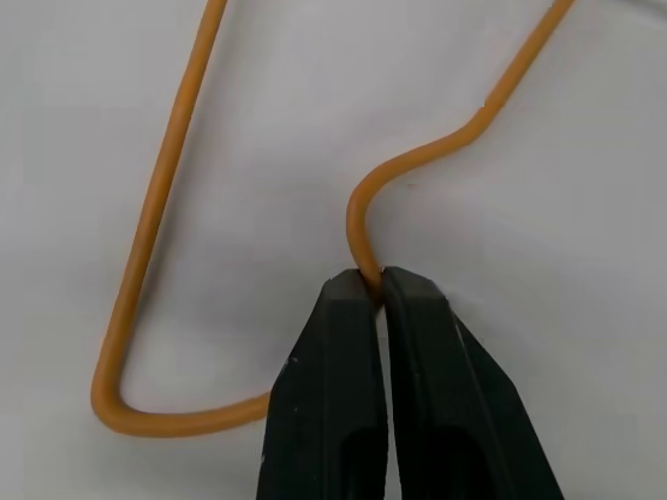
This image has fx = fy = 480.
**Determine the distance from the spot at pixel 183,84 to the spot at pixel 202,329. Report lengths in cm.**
5 centimeters

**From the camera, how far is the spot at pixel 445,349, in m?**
0.07 meters

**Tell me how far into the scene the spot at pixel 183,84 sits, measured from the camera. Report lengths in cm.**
10 centimeters

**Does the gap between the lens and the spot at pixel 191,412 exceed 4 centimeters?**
yes

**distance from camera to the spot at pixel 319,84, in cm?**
11 centimeters

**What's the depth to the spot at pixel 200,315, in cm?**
10 centimeters

